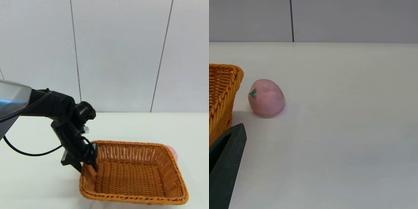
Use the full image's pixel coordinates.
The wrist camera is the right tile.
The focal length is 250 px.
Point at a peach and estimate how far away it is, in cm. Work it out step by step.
Pixel: (266, 99)
Endpoints: (260, 79), (272, 116)
Size in the image = sqrt((272 - 260)^2 + (116 - 79)^2) = 39 px
Real size: about 6.4 cm
Depth = focal length * real size / size in the image = 250 * 6.4 / 39 = 41.0 cm
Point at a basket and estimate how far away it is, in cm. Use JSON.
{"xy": [217, 116], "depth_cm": 31.5}
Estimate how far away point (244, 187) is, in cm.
31.1
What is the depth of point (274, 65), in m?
0.568
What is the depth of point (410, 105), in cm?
44.1
